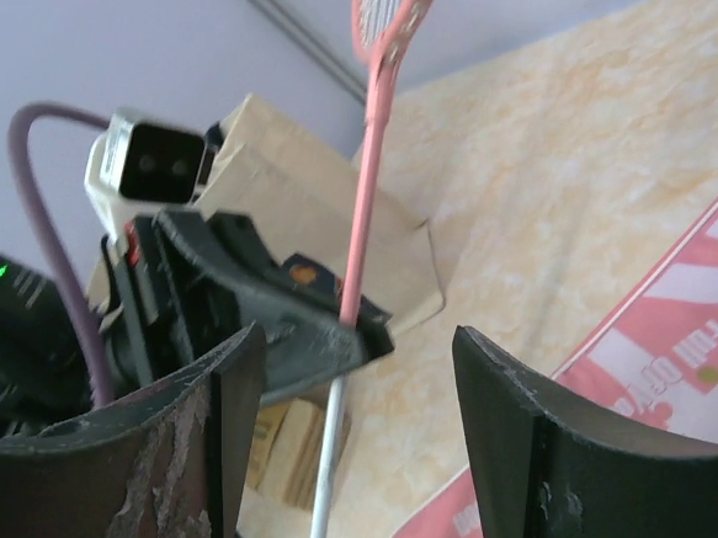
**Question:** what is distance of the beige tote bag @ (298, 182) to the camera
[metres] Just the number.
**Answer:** 0.407

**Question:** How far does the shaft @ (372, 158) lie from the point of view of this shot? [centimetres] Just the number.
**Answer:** 17.7

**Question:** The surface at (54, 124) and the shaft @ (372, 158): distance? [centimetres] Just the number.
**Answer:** 65.8

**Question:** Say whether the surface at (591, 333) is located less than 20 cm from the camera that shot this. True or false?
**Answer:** false

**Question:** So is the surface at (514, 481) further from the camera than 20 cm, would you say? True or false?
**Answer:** false

